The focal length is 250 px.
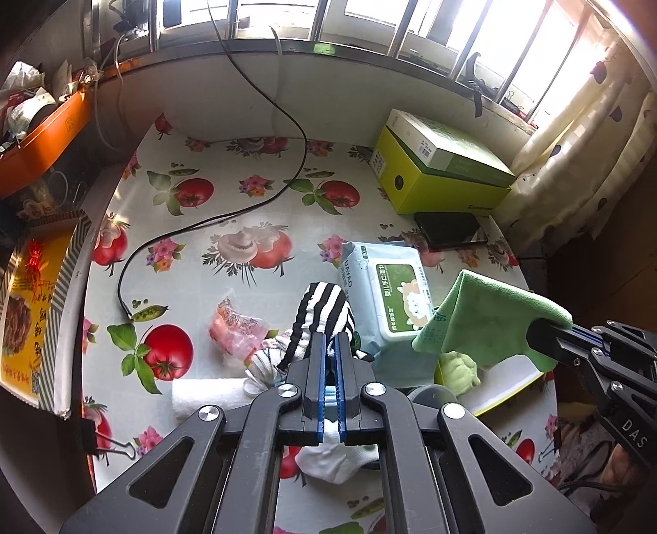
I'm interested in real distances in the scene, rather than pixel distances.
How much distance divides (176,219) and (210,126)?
0.211 m

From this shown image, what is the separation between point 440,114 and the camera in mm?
415

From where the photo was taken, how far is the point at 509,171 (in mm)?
375

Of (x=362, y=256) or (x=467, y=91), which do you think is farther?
(x=467, y=91)

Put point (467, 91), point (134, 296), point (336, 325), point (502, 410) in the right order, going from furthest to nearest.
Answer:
1. point (467, 91)
2. point (502, 410)
3. point (134, 296)
4. point (336, 325)

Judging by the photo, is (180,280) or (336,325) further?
(180,280)

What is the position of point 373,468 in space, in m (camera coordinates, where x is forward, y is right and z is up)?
(0.214, 0.051, -0.211)

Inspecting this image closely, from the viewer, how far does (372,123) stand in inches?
17.36

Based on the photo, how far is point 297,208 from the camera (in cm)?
37.9

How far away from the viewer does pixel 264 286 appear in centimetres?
30.6

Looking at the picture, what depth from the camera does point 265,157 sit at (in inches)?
16.92

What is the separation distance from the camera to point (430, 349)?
0.188 metres

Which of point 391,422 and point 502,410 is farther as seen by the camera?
point 502,410

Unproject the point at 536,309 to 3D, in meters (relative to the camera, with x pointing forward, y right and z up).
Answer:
(0.104, 0.116, -0.019)

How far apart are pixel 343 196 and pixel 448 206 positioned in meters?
0.202

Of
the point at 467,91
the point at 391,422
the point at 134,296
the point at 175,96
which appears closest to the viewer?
the point at 391,422

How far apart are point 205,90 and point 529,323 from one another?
1.723ft

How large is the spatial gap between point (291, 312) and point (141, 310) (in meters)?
0.197

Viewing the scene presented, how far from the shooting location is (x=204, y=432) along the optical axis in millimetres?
57

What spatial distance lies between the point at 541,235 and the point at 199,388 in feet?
2.454

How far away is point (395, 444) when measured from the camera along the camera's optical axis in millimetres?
55

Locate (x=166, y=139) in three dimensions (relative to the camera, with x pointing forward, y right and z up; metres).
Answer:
(0.345, -0.295, 0.250)

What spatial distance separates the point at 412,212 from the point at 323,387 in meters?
0.403
